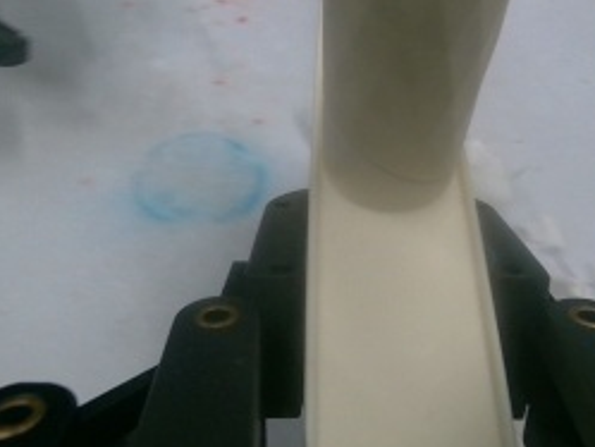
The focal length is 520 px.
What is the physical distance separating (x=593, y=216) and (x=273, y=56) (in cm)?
15.3

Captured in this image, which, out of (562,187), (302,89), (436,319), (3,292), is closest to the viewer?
(436,319)

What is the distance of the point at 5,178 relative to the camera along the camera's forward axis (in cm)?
20.1

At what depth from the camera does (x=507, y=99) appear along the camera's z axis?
0.742ft

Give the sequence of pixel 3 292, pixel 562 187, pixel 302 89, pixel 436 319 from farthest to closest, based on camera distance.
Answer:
1. pixel 302 89
2. pixel 562 187
3. pixel 3 292
4. pixel 436 319

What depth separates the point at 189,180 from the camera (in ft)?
0.66

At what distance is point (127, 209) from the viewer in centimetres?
19.3

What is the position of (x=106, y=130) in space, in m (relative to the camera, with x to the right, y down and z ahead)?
(-0.076, -0.038, 0.215)

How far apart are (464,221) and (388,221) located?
0.043 feet

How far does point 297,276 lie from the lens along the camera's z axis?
0.08 meters

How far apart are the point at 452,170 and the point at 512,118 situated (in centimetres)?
14.8

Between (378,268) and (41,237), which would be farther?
(41,237)

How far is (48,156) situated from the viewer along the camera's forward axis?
0.21 meters

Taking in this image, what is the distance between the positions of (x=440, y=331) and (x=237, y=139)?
15.2cm

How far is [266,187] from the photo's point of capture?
0.20 m

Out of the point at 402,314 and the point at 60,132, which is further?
the point at 60,132

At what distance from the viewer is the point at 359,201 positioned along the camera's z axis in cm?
9.0

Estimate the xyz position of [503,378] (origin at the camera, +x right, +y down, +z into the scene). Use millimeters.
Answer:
(28, 21, 70)

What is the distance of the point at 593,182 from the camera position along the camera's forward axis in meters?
0.20

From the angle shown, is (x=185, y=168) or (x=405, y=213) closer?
(x=405, y=213)

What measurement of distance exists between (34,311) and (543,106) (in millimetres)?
216

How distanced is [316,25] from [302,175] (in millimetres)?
94

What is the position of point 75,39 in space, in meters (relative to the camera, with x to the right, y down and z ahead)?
(-0.102, -0.085, 0.245)
